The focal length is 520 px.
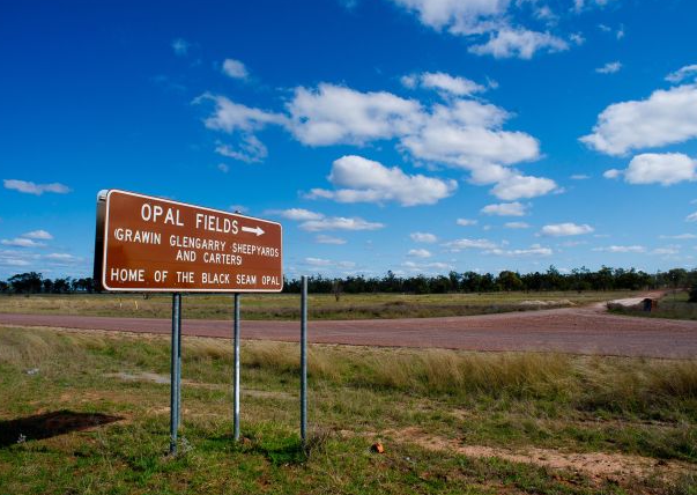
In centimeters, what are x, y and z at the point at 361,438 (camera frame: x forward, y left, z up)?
(624, -15, -230)

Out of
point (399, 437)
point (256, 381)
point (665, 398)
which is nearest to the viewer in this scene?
point (399, 437)

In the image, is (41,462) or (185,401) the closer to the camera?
(41,462)

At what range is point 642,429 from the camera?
22.5 ft

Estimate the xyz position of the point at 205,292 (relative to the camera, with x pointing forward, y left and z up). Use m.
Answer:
(5.53, 1.53, -0.48)

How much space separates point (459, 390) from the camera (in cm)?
996

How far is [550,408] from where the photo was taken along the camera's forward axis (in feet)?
27.8

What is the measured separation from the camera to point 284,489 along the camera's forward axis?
14.9 ft

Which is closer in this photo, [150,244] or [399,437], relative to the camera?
[150,244]

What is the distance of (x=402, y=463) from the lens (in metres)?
5.28

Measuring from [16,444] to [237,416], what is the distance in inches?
101

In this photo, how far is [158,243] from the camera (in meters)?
5.10

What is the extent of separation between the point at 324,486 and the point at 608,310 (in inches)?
1615

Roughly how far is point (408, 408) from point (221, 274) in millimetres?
4421

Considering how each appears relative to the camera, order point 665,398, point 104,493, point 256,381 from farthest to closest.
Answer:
1. point 256,381
2. point 665,398
3. point 104,493

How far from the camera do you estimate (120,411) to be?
7735mm

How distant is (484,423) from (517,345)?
12121 millimetres

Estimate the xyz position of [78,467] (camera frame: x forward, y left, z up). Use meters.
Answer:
(5.22, 2.71, -2.21)

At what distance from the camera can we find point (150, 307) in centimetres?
5548

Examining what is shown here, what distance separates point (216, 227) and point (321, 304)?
52.3 metres

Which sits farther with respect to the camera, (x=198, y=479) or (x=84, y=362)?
(x=84, y=362)

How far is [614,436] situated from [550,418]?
4.53ft

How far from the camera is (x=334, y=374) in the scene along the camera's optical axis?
11.8 m
